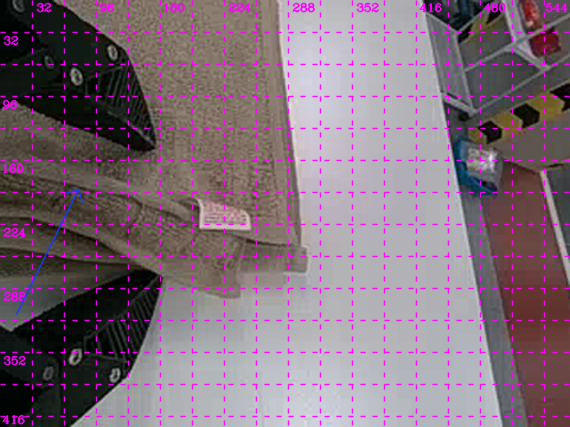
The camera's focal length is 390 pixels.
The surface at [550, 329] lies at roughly 217.7 centimeters from the camera.
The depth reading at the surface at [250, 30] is 27.4 centimeters.
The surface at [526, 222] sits 234.5 centimeters from the camera.
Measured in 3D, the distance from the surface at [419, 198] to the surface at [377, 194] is 5.1 centimeters.
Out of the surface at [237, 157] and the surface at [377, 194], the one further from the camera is the surface at [377, 194].
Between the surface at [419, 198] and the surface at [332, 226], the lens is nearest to the surface at [332, 226].
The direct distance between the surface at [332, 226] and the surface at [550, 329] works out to 251.4 centimeters.
